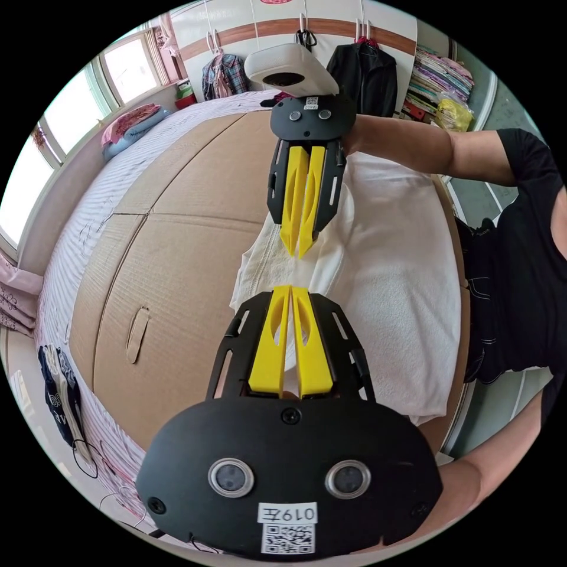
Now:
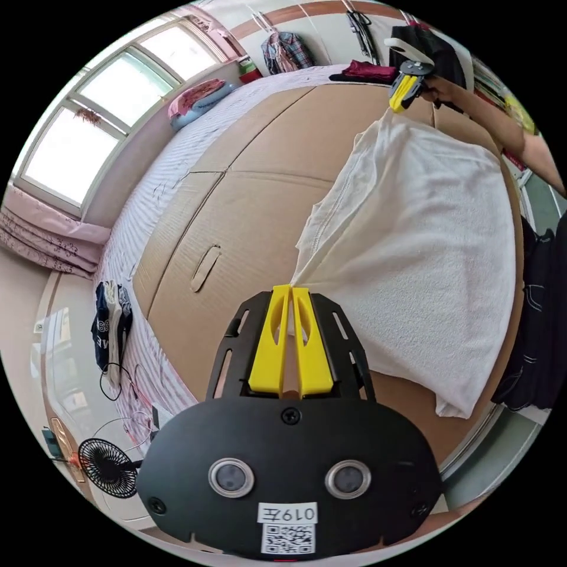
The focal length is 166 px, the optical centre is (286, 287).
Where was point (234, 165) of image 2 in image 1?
[156, 206]
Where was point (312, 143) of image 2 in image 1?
[237, 178]
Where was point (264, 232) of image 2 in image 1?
[193, 289]
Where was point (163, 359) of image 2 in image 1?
[124, 436]
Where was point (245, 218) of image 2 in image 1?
[171, 273]
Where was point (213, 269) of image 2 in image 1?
[146, 335]
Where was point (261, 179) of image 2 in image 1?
[185, 224]
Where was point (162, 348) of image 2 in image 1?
[118, 423]
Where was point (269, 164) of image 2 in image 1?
[193, 205]
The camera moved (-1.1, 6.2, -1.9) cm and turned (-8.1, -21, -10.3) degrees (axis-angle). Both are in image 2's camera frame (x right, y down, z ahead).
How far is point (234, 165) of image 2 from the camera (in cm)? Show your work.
Same point in image 1: (156, 206)
Lens distortion: too large to triangulate
Depth ~ 50.3 cm
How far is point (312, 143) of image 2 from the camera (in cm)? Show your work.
Same point in image 1: (237, 178)
Lens distortion: too large to triangulate
Depth ~ 38.9 cm
